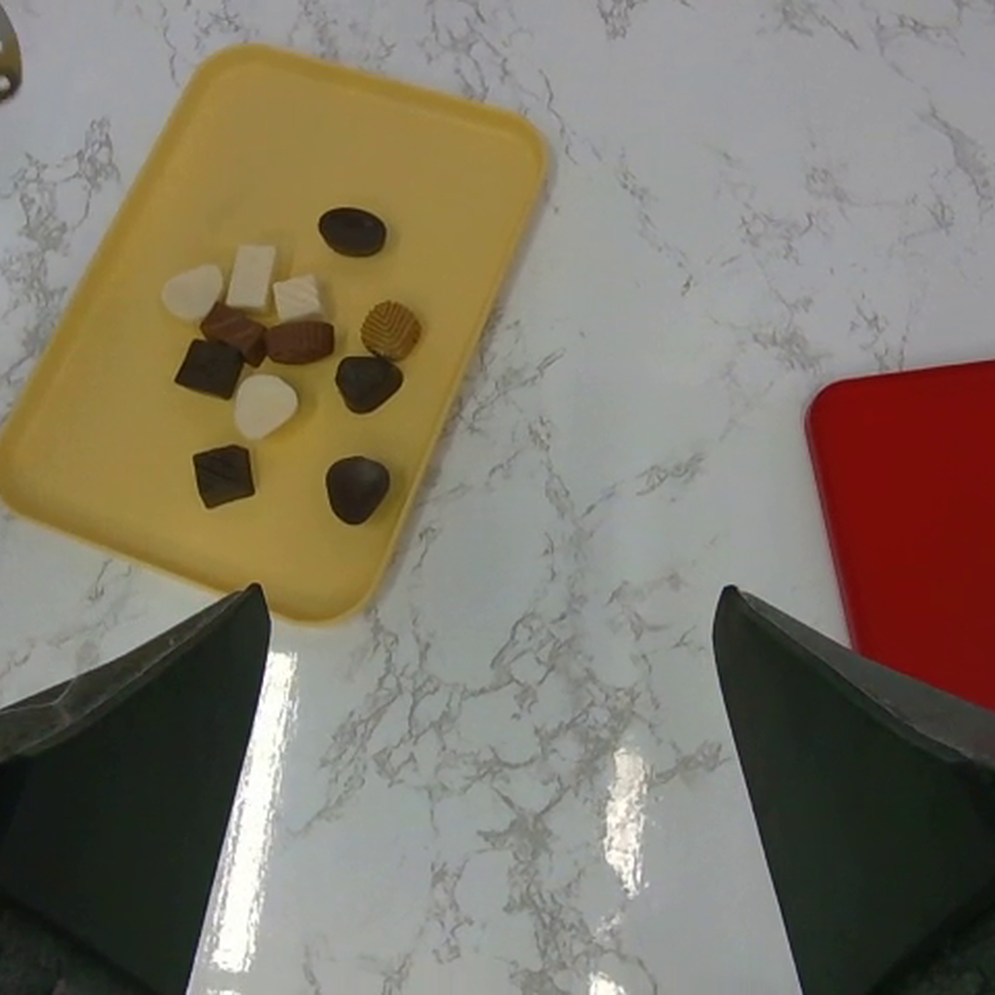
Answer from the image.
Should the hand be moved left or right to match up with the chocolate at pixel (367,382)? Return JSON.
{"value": "left"}

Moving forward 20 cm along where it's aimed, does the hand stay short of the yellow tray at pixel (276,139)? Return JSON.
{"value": true}

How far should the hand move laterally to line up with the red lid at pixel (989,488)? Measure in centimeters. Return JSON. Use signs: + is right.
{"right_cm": 24.6}

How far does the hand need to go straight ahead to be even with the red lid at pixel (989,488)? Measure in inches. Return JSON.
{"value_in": 7.0}

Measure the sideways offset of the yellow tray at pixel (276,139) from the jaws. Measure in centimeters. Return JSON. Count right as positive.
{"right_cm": -12.4}

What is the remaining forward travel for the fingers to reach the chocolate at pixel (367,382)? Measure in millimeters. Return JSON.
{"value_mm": 235}

